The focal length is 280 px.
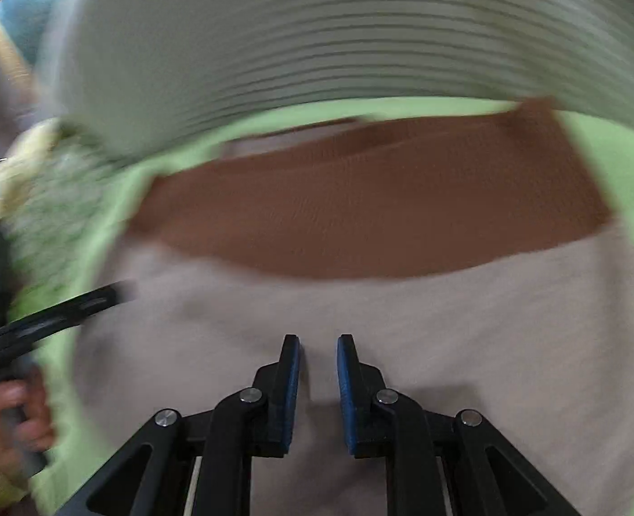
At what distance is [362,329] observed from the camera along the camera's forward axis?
0.12m

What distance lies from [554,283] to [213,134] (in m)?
0.31

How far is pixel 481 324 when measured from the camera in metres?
0.11

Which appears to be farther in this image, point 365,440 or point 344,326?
point 344,326

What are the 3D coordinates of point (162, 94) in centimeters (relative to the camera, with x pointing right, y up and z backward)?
(-16.9, 18.2, -23.4)

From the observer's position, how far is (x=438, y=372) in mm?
104

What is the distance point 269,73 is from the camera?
19.5 centimetres

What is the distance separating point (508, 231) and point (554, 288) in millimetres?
40

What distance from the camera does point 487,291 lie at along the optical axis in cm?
11.3

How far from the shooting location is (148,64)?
7.73 inches

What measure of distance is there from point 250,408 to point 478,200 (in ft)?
0.48

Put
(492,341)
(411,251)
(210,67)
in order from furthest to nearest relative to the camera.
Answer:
1. (210,67)
2. (411,251)
3. (492,341)

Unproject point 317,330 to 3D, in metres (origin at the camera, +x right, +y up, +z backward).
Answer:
(0.000, -0.034, -0.130)

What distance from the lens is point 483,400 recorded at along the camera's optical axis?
9.1 centimetres

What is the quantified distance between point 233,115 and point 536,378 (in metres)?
0.30

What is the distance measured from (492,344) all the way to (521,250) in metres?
0.05

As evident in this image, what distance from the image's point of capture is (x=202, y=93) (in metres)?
0.23

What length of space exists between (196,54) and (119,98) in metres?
0.16

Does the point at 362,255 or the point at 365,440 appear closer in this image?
the point at 365,440

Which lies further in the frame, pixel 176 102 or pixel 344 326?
pixel 176 102

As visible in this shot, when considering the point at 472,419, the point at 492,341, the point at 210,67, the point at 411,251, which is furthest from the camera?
the point at 210,67

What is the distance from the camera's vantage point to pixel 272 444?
61 mm

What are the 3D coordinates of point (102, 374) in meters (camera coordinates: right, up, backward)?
(-0.146, -0.076, -0.135)
